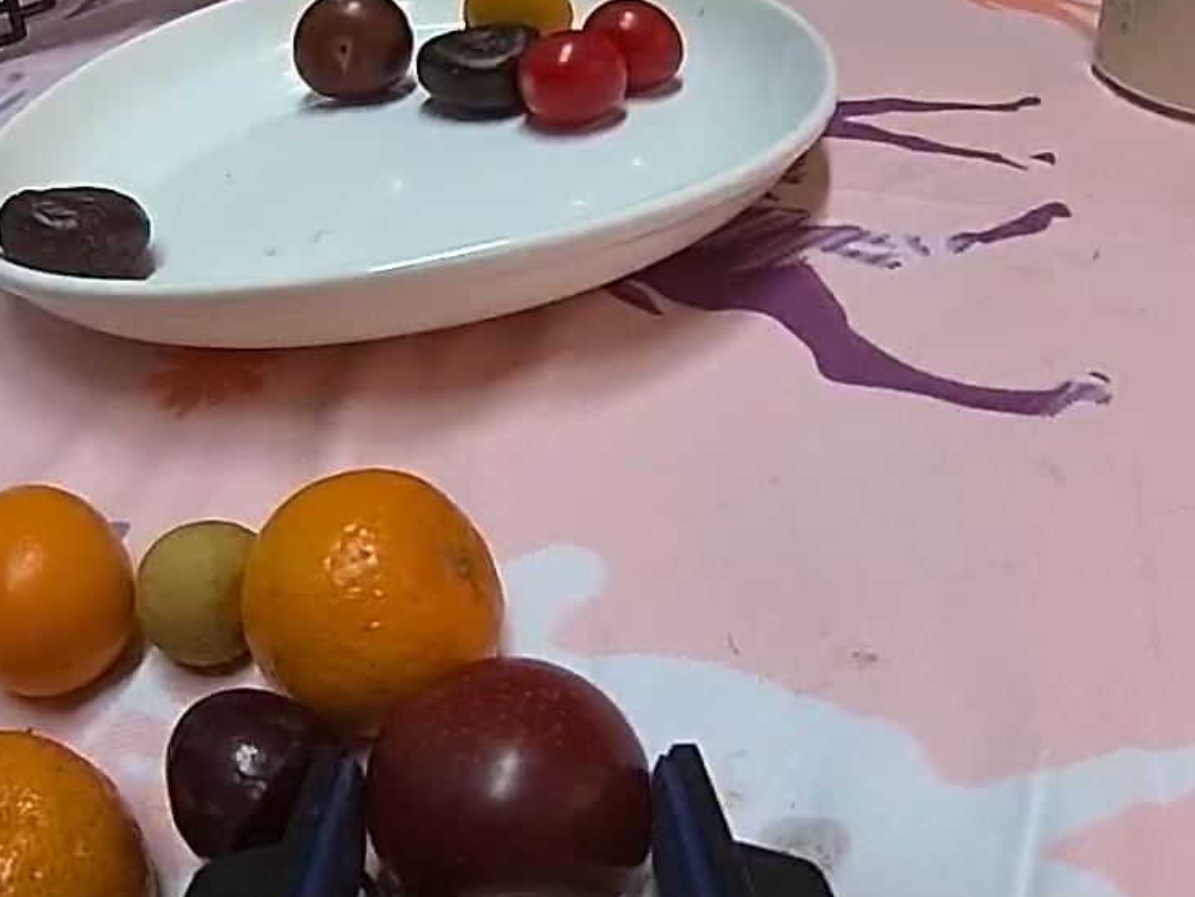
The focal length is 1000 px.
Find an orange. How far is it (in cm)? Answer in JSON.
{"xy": [373, 587], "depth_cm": 13.9}
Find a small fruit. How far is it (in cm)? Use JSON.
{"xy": [39, 587], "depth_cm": 15.4}
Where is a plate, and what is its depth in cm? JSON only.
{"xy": [300, 223], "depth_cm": 25.8}
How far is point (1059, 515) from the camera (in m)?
0.171
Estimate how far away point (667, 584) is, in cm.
17.3
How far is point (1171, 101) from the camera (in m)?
0.287
